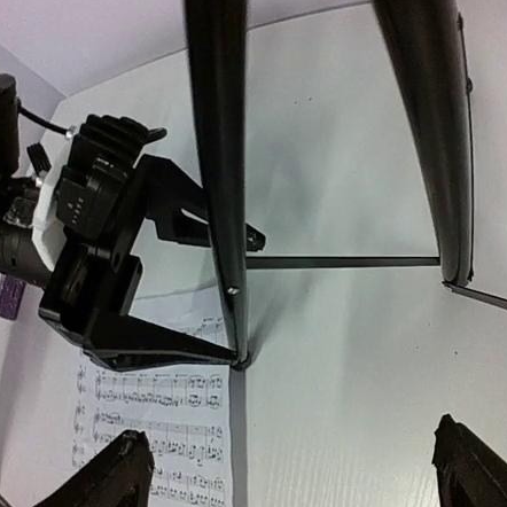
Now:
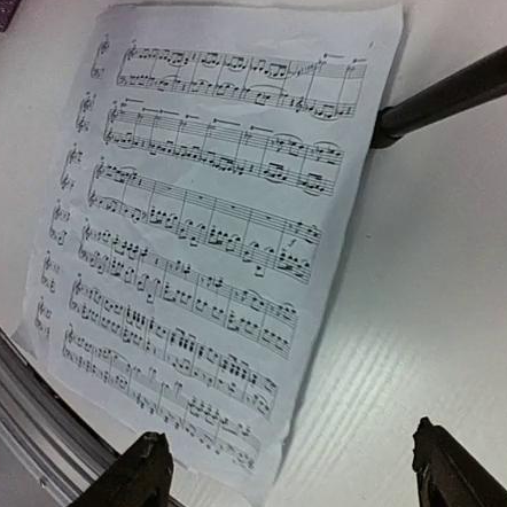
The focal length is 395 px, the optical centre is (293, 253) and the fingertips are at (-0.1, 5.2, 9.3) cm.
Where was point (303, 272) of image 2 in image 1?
[220, 456]
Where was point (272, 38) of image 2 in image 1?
[176, 315]
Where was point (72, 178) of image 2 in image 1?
[81, 424]
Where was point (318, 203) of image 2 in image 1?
[218, 413]
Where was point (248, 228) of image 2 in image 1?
[187, 438]
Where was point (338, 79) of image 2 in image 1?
[213, 334]
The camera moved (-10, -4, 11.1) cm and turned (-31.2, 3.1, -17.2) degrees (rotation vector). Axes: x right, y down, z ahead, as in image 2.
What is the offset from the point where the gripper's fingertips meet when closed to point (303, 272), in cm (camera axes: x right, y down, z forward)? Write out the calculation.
Same point in image 1: (220, 456)
Lens distortion: too large to triangulate
Depth by eye ≈ 20.9 cm
Right of the camera = (x - centre x) * depth / focal length = (303 - 293) * 20.9 / 395 = 0.5 cm
Down from the camera = (y - centre y) * depth / focal length = (272 - 253) * 20.9 / 395 = 1.0 cm
From the fingertips = (right, down, depth) - fingertips = (0.5, 1.0, 20.9) - (-0.1, 5.2, 9.3) = (0.6, -4.2, 11.6) cm
Would closing now pinch that exact spot? no
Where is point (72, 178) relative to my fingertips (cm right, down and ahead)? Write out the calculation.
Same point in image 1: (81, 424)
Lens distortion: too large to triangulate
Depth by eye ≈ 26.1 cm
Right of the camera ≈ -16.6 cm
Down from the camera ≈ -5.6 cm
From the fingertips = (right, down, depth) - fingertips = (-16.6, -5.6, 26.1) - (-0.1, 5.2, 9.3) = (-16.5, -10.8, 16.8) cm
Would closing now pinch that exact spot? no
